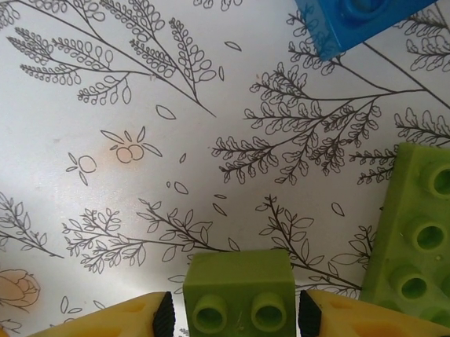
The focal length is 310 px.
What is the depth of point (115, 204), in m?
0.101
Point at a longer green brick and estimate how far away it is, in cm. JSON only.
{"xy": [431, 243], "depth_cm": 8.5}
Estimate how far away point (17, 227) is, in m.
0.105
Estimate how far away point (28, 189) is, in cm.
10.1
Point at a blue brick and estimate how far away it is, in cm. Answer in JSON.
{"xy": [356, 20], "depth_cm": 6.4}
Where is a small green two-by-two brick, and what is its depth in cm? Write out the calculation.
Pixel: (240, 310)
Edges: (186, 316), (295, 312)
Size in the image = √((295 - 186)² + (316 - 312)²) = 109 px
Real size ≈ 3.1 cm
Depth = focal length · real size / size in the image = 310 · 3.1 / 109 = 8.8 cm
